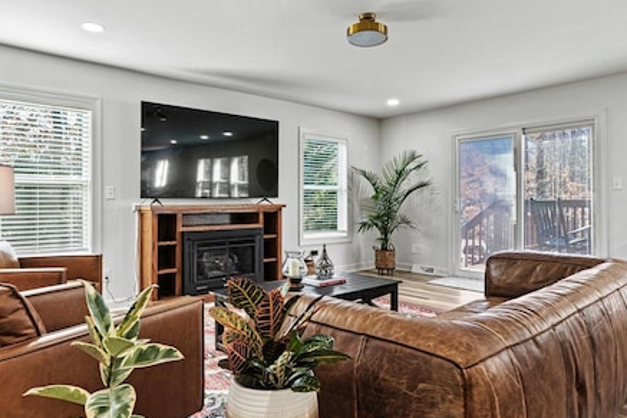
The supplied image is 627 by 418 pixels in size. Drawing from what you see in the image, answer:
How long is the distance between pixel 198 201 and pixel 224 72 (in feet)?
4.62

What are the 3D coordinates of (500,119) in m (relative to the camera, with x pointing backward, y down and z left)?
(-5.46, -1.10, -2.31)

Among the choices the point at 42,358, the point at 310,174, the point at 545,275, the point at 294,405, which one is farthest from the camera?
the point at 310,174

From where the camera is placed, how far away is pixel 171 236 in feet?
15.0

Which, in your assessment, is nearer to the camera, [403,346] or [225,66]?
[403,346]

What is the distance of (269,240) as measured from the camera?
5.36 meters

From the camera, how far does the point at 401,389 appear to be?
115 centimetres

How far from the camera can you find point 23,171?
3.81m

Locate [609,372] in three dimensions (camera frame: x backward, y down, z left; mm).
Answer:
(-1597, 588, -1063)

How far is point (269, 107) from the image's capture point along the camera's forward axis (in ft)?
18.2

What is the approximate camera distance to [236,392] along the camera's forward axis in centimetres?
107

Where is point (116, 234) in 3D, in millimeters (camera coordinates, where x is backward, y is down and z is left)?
(-4303, 247, 1887)

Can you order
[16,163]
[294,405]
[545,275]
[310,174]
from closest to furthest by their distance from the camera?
1. [294,405]
2. [545,275]
3. [16,163]
4. [310,174]

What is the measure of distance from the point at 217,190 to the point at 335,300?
3717 millimetres

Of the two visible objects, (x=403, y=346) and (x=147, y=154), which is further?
(x=147, y=154)

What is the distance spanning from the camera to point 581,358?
1.39m

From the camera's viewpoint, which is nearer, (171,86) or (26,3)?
(26,3)

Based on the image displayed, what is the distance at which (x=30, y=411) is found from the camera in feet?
4.08

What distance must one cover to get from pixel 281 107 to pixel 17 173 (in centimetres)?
299

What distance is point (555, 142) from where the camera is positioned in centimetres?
504

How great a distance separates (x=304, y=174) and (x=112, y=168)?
8.20 feet

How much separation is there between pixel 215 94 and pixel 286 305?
4.32 m

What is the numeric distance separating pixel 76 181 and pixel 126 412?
365cm
